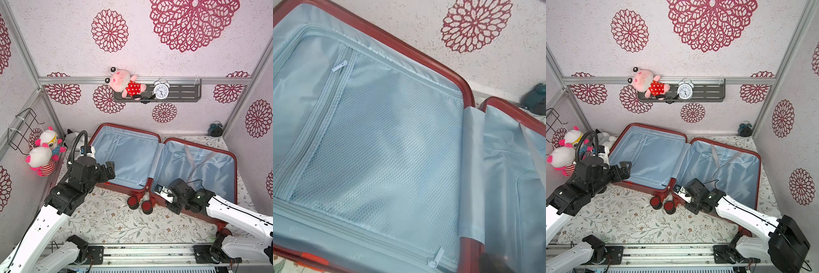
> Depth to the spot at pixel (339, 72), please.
About 14.5 inches.
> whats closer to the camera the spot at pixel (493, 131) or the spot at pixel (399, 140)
Pretty sure it's the spot at pixel (399, 140).
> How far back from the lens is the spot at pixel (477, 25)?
Around 23.2 inches.
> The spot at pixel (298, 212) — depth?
About 9.1 inches from the camera.
